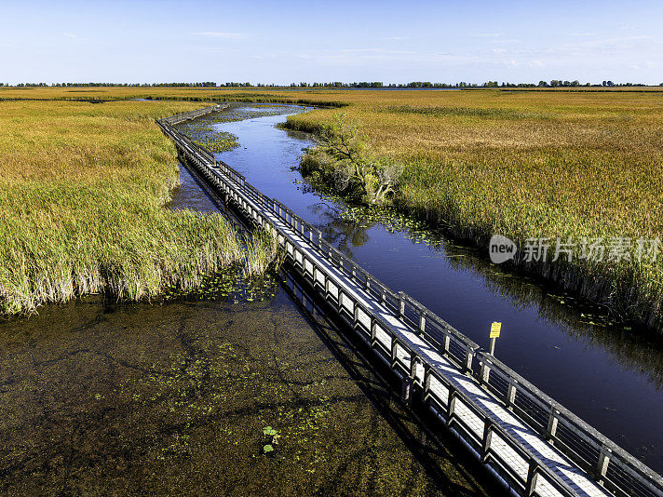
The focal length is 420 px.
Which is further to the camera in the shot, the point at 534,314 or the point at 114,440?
the point at 534,314

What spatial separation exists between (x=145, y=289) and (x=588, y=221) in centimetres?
1714

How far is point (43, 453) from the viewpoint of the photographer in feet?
24.9

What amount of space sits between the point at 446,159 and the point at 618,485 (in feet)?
88.2

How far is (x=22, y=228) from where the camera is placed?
47.9ft

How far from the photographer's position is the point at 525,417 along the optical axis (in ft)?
27.9

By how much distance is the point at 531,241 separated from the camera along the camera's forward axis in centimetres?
1705

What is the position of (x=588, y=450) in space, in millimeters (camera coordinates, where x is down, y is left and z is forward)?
(3844, -4862, 8032)

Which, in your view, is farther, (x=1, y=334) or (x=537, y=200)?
(x=537, y=200)

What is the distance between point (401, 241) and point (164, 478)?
1537 centimetres

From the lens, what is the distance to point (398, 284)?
1567 centimetres

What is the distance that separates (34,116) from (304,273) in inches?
2565

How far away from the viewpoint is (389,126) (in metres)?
57.3

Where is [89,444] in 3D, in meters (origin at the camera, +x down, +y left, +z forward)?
(3.71, 4.58, 7.82)

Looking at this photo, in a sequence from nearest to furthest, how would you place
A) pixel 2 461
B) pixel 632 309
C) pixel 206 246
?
pixel 2 461 → pixel 632 309 → pixel 206 246

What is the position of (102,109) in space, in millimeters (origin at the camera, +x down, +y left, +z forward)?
(-25819, 42450, 76635)

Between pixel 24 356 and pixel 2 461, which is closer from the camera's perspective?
pixel 2 461

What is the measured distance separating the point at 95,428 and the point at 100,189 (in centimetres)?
1640

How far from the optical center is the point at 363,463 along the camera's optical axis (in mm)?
7580

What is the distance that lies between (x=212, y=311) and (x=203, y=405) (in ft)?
15.6

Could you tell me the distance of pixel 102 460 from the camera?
7497mm

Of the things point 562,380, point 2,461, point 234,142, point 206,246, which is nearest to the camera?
point 2,461

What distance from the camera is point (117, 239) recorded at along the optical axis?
1526 centimetres
